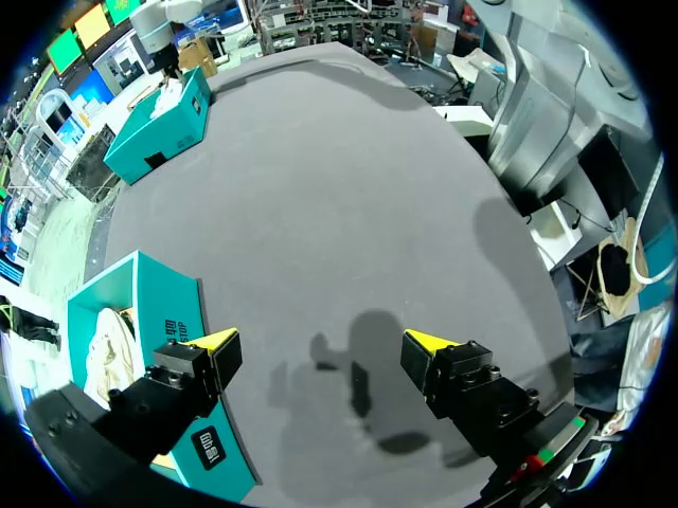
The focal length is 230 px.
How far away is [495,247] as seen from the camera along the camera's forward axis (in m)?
0.312

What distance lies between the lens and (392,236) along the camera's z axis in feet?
1.098

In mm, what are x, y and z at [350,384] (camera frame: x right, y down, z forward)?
(25, 175, 262)

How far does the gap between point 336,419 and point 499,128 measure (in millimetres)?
968

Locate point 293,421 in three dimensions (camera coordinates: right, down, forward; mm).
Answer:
(-53, 236, 245)

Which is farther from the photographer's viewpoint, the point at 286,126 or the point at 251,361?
the point at 286,126

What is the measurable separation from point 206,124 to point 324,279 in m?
0.591

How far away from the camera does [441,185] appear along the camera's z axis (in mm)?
363

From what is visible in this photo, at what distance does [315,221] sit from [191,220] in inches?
10.02

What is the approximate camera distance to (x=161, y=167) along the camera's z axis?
0.463 m

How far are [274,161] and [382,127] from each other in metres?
0.245

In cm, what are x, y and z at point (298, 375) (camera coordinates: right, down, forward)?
(-4.6, 16.6, 27.2)

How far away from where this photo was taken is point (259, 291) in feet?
1.048

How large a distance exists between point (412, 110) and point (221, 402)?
2.367ft

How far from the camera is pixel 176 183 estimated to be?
0.427 metres

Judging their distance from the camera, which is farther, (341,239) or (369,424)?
(341,239)

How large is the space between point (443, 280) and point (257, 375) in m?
0.303

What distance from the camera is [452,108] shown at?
0.778m

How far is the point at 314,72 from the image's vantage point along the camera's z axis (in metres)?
0.572

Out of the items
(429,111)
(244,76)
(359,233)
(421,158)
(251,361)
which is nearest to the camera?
(251,361)

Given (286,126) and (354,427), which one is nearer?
(354,427)

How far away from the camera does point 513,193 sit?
0.618 meters

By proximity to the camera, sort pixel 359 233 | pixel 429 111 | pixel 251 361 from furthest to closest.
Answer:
pixel 429 111
pixel 359 233
pixel 251 361
